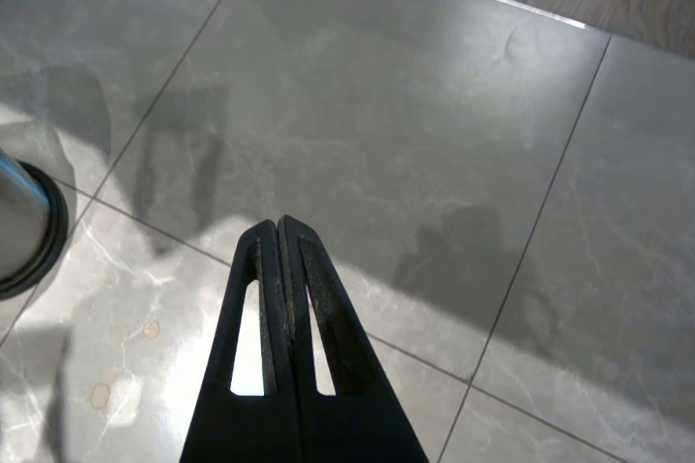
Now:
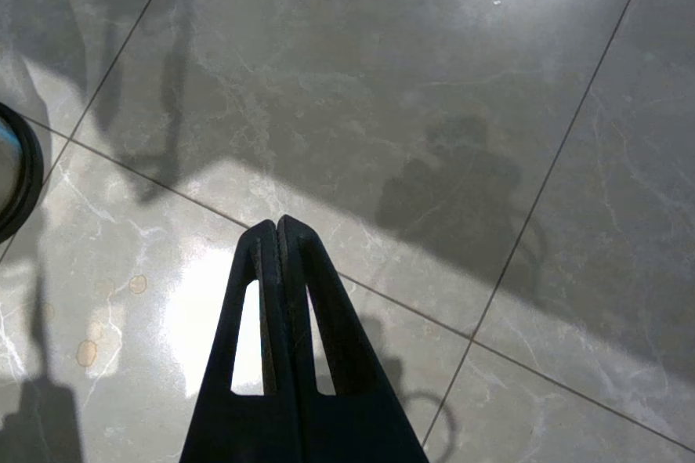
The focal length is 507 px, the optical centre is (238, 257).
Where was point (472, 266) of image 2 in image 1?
[466, 314]
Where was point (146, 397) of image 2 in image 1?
[156, 439]
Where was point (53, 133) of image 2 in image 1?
[78, 193]
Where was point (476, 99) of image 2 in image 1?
[462, 162]
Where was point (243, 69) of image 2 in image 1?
[251, 137]
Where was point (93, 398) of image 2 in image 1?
[105, 440]
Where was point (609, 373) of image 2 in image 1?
[607, 418]
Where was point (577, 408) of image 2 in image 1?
[577, 453]
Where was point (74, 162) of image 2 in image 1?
[96, 218]
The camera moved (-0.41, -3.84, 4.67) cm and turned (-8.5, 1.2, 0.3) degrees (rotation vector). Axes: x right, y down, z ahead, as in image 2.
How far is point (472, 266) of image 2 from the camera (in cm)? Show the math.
Match in image 1: (466, 314)
Lens distortion: small
Without the rotation = (466, 314) rotated by (8.5, -1.2, -0.3) degrees = (452, 237)
Parallax in y = 237 - 266 = -29 px
Pixels from centre = 237 - 257 = -20 px
Depth = (focal length · move down - pixels from centre · move ahead) / parallax = (507 · (-3.84) - (-20) · 4.67) / (-29) = (-1946.88 - (-93.4)) / (-29) = -1853.48 / (-29) = 63.9 cm
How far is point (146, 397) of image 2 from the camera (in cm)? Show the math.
Match in image 1: (156, 439)
Lens distortion: small
Without the rotation = (156, 439) rotated by (8.5, -1.2, -0.3) degrees = (149, 359)
Parallax in y = 359 - 397 = -38 px
Pixels from centre = 359 - 257 = 102 px
Depth = (focal length · move down - pixels from centre · move ahead) / parallax = (507 · (-3.84) - 102 · 4.67) / (-38) = (-1946.88 - 476.34) / (-38) = -2423.22 / (-38) = 63.8 cm
